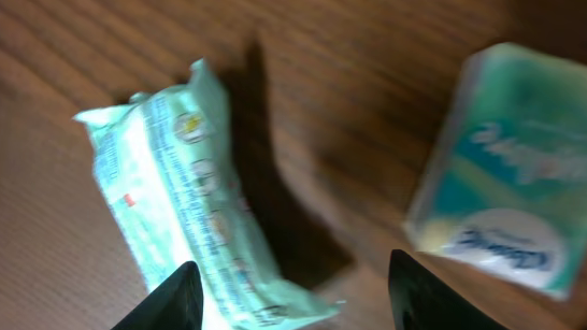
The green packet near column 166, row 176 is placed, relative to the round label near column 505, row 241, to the left in this shot.
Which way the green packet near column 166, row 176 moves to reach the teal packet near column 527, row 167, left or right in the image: right.
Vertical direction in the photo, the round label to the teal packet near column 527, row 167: up.
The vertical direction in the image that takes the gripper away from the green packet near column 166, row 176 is down.
